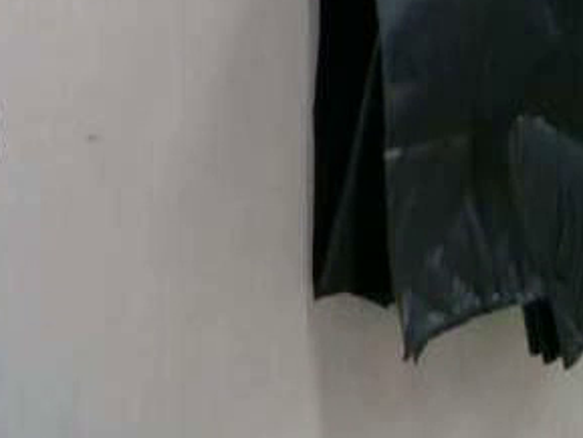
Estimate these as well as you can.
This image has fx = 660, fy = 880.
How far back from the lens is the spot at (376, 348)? 23.1 in
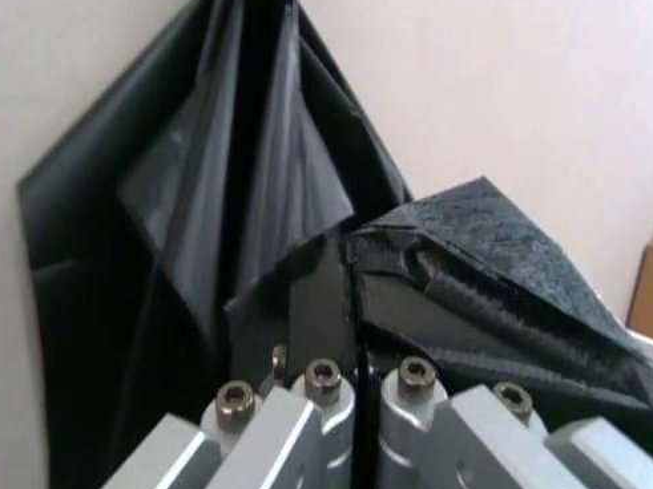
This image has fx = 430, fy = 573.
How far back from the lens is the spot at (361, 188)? 13.1 in
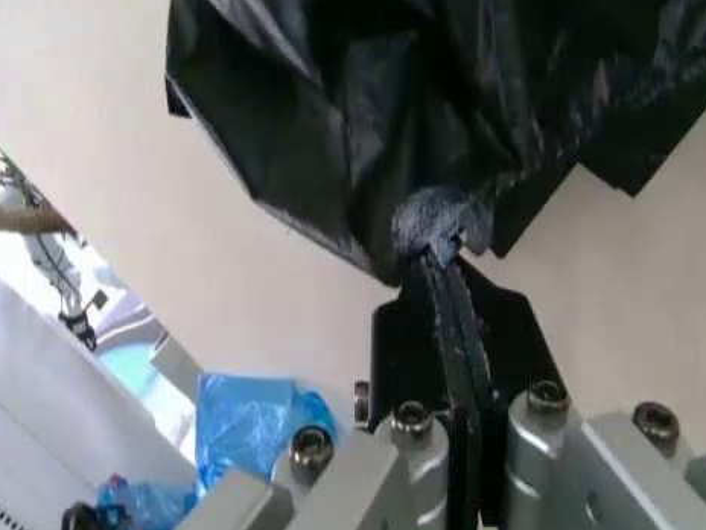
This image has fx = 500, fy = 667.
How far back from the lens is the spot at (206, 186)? 20.4 in
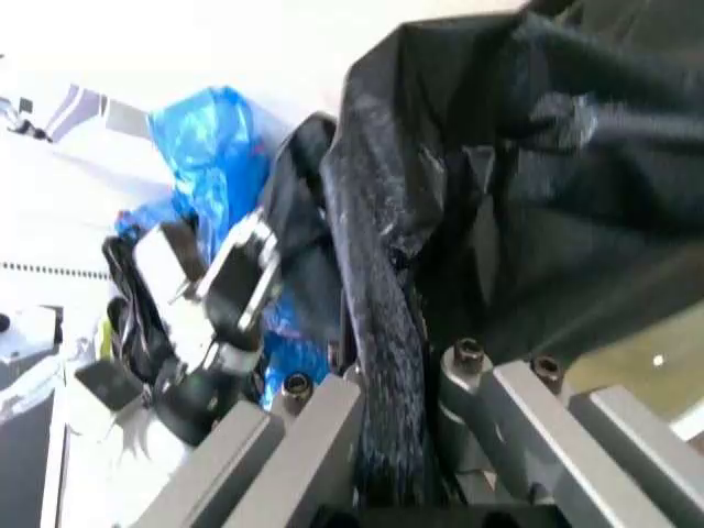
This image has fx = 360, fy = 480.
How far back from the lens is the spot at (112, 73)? 22.8 in
